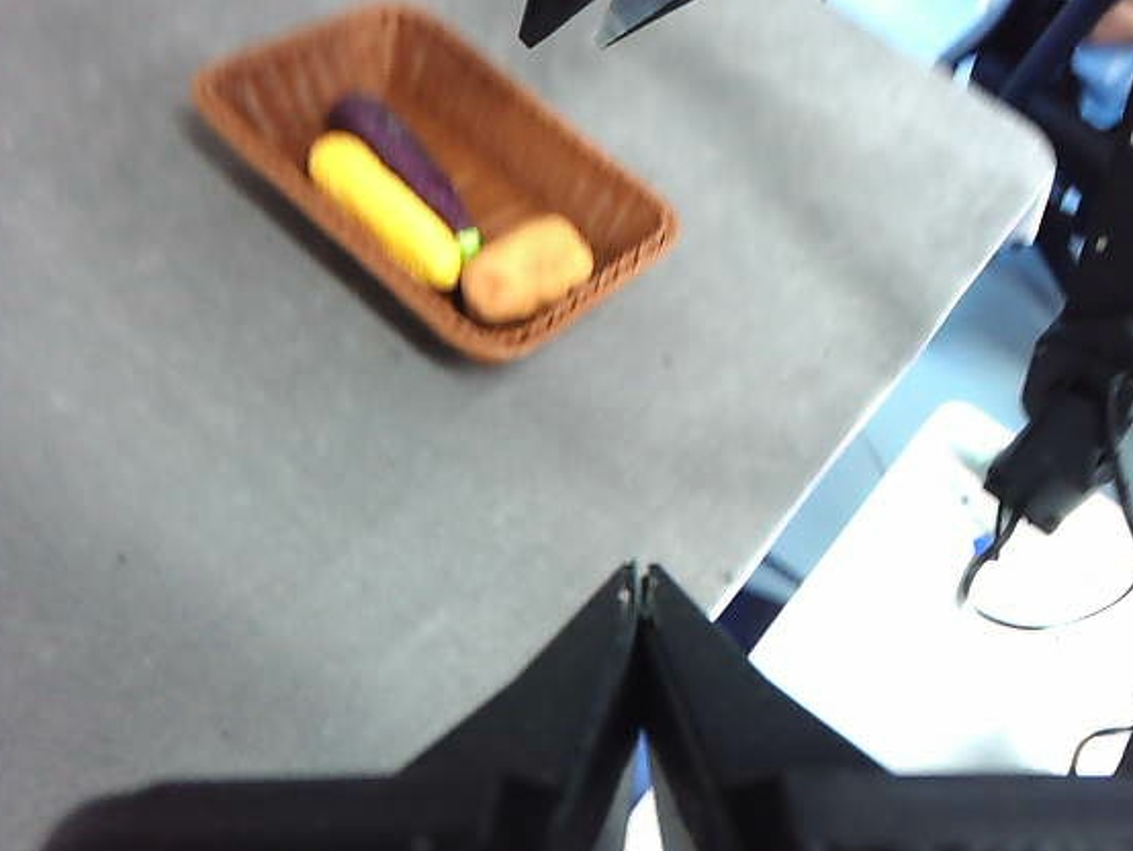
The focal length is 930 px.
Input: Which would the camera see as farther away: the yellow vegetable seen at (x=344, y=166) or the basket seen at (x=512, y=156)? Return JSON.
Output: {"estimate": "basket"}
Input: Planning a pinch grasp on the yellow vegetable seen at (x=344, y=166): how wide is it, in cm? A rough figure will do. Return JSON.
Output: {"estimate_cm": 4}
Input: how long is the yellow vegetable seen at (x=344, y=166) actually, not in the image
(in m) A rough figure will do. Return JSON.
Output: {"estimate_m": 0.13}
